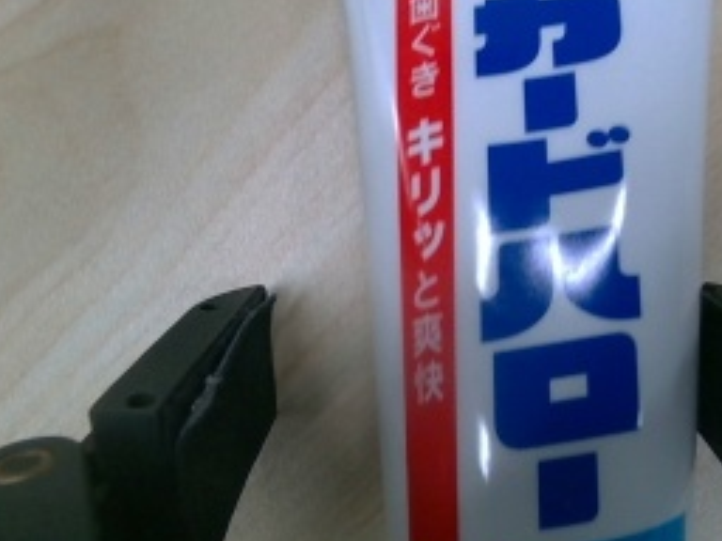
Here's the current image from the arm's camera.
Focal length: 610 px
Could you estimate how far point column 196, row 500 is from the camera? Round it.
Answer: The depth is 7 centimetres.
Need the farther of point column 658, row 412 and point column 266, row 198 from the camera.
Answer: That would be point column 266, row 198.
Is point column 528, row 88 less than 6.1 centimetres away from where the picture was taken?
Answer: Nope.
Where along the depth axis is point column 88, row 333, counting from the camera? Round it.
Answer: About 11 centimetres from the camera.
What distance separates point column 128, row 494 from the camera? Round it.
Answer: 7 centimetres, roughly.
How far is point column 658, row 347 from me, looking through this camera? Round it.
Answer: 8 centimetres or so.
